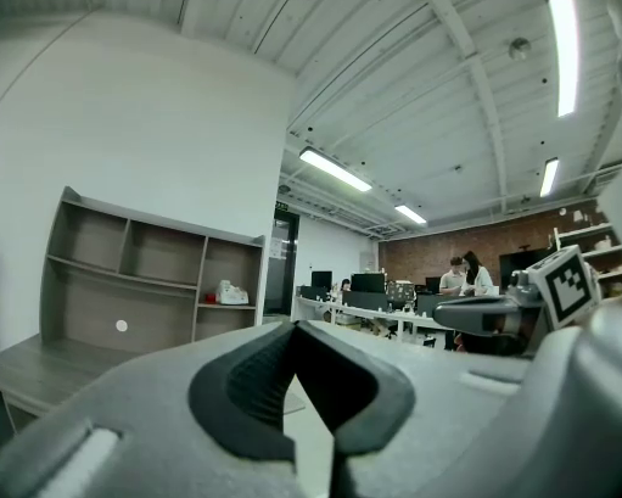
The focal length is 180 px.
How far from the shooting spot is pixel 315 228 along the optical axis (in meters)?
4.575

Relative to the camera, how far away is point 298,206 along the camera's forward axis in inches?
154.05

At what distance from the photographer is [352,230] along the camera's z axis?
5.340 metres

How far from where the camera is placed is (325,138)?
2.122 m

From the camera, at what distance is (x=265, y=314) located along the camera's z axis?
374.4 cm

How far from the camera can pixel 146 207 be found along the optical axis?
0.611 m

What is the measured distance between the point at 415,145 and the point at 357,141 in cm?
80.4

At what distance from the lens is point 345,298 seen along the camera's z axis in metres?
2.956

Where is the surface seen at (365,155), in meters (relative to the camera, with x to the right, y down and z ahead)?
(0.804, -1.334, 2.404)

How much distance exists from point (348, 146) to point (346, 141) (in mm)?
101

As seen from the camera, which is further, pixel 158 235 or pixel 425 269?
pixel 425 269

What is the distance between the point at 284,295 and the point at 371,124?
3593mm

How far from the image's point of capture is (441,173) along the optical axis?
8.476ft

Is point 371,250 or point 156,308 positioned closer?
point 156,308

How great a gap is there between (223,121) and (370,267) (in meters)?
5.453

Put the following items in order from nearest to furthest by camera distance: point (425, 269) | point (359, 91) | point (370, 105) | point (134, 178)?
point (134, 178)
point (359, 91)
point (370, 105)
point (425, 269)

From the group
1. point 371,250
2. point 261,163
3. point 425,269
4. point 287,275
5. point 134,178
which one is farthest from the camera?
point 371,250

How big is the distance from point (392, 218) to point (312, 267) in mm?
2488

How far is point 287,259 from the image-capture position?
4.210 metres

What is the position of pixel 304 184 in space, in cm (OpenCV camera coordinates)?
(-9.6, -109.8, 299.8)

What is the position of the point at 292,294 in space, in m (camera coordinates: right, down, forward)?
(-0.404, 1.021, 4.084)

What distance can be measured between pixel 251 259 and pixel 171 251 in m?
0.382
